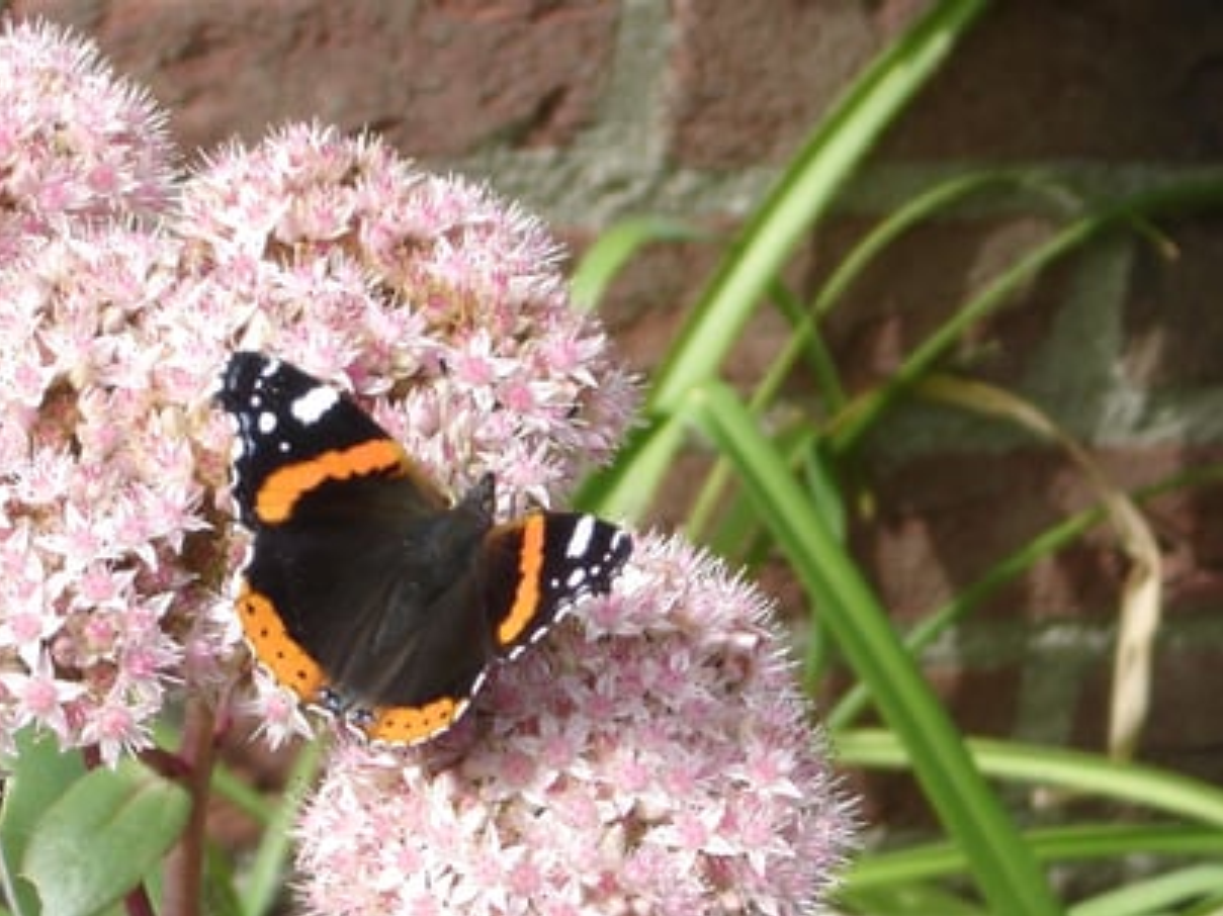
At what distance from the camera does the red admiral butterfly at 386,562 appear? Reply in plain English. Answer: Looks like 45.8 cm.
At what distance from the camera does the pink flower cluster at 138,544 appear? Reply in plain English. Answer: Looks like 46.2 cm.
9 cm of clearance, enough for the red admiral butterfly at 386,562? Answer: yes
